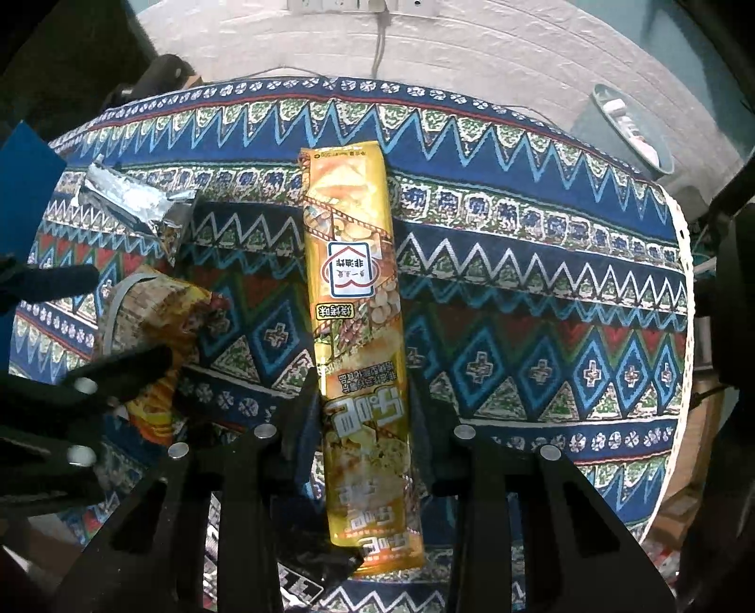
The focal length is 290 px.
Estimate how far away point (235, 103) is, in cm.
15.6
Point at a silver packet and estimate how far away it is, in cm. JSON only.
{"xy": [155, 213], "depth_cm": 13.4}
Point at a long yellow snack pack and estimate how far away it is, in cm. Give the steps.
Pixel: (355, 305)
Endpoints: (316, 363), (404, 355)
Size in the image = sqrt((404 - 316)^2 + (363 - 355)^2) = 88 px
Real size: about 3.3 cm
Distance from the camera = focal length * real size / size in the image = 290 * 3.3 / 88 = 10.9 cm
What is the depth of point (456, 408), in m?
0.135
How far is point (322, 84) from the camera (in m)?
0.150
